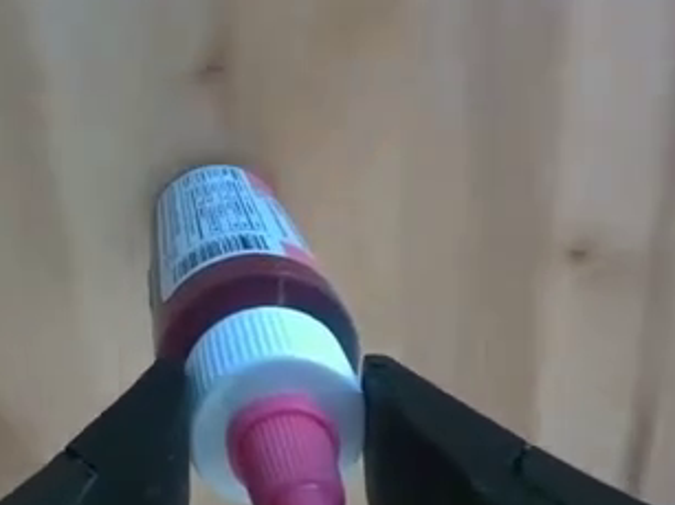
does the camera sit more than 130 millimetres from point (117, 80)
Return a boolean.
True
Measure how far point (544, 385) and point (379, 88) are from each other. Give it in mm.
108 millimetres
Is it the red food coloring bottle seen at (229, 279) or point (249, 484) that's closer to the camera?
Point (249, 484)
distance from camera to point (166, 310)? Give it in mm.
114 millimetres
